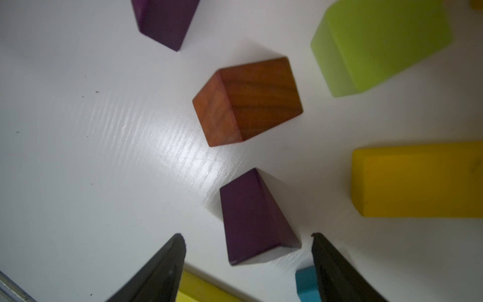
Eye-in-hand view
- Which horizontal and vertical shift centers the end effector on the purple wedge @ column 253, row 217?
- 0.4cm right and 1.5cm up.
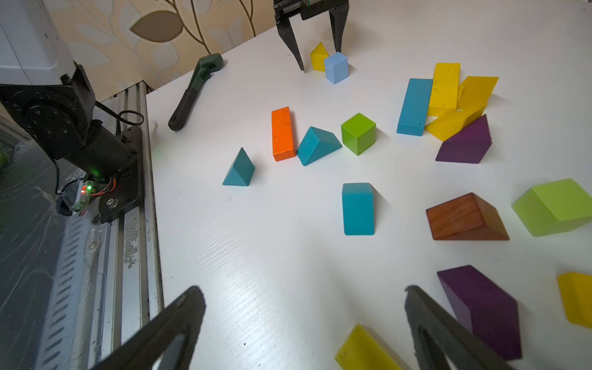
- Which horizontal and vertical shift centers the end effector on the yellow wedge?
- 2.7cm right and 10.6cm up.
